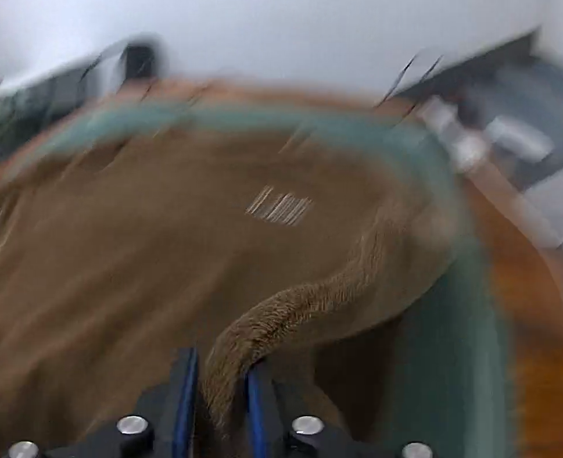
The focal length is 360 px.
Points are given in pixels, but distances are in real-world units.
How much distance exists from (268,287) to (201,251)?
0.082 meters

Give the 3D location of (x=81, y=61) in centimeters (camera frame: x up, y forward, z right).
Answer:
(128.1, 211.0, -139.6)

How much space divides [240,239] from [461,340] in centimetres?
25.0

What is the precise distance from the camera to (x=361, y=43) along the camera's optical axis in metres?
1.963

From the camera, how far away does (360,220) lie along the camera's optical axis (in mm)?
418

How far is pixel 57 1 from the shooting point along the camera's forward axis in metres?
1.885

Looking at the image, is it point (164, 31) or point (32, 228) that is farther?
point (164, 31)

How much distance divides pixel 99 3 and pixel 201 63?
89.6 cm

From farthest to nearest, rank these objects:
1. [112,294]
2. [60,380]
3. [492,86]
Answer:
1. [492,86]
2. [112,294]
3. [60,380]

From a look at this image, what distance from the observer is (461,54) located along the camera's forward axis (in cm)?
187.3

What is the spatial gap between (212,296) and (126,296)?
81 millimetres

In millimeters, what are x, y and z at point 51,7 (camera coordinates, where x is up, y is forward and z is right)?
(1768, 1915, -1631)

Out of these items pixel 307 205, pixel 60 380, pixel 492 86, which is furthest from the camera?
pixel 492 86

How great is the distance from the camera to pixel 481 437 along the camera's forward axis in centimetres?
22.6

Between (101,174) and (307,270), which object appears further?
(101,174)

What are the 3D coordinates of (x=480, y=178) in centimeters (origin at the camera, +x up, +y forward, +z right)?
(9.4, 55.7, 35.4)

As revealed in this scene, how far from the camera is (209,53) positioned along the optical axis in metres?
2.115

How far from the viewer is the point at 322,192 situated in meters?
0.464

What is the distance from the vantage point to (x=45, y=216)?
39.9cm

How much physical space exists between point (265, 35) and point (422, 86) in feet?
3.376

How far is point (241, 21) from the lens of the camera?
1965mm

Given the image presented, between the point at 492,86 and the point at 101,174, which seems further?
the point at 492,86

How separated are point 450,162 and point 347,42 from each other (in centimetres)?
173.0
